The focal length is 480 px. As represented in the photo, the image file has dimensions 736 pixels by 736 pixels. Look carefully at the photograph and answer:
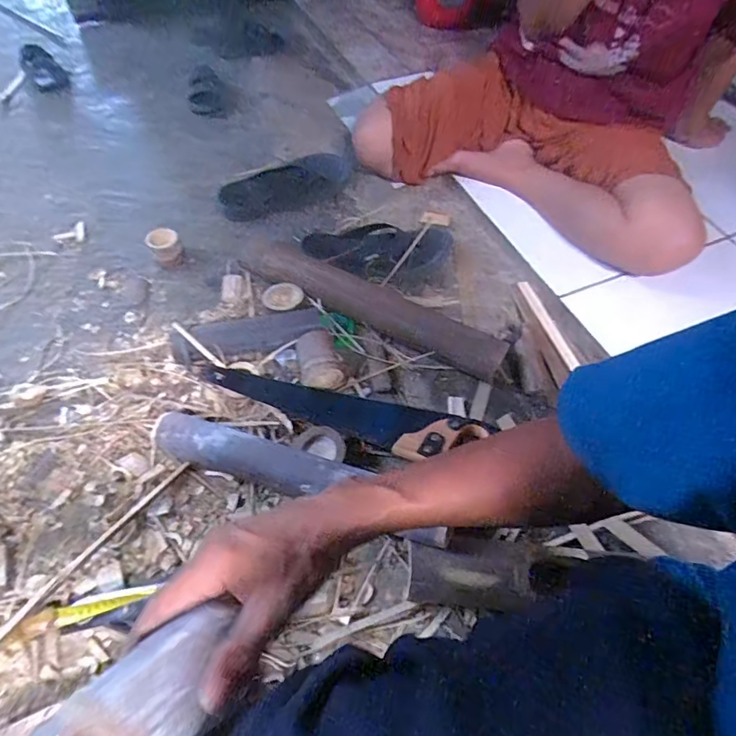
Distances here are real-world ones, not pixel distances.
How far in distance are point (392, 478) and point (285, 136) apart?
98.9cm

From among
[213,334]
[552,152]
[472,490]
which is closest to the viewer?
[472,490]

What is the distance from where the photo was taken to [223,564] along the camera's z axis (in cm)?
31.1

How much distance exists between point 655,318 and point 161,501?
86.3 centimetres

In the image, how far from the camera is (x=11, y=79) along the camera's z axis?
1147mm

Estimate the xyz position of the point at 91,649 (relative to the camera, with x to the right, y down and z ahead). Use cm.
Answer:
(-32.8, 33.4, 57.4)

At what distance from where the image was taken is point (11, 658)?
562 mm

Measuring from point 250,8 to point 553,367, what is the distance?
3.623 feet

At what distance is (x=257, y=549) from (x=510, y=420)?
491 mm

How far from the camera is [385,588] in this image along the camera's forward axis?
0.625m

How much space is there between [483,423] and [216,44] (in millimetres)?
1097

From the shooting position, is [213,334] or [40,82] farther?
[40,82]

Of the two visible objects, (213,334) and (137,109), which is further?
(137,109)

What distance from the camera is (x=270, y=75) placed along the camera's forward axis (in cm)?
118.3

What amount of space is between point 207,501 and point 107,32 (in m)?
1.314

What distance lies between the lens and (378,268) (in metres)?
0.888

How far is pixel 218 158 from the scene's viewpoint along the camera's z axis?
107.6cm

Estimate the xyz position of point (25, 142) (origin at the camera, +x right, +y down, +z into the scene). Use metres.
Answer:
(-0.755, -0.498, 1.067)

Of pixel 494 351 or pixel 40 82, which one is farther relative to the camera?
pixel 40 82

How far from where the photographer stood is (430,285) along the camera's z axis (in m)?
0.888

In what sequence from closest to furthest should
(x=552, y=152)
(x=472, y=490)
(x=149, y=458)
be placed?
(x=472, y=490), (x=149, y=458), (x=552, y=152)

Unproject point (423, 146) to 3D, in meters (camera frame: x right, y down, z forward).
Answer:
(0.104, -0.418, 0.913)

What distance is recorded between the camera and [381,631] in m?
0.588
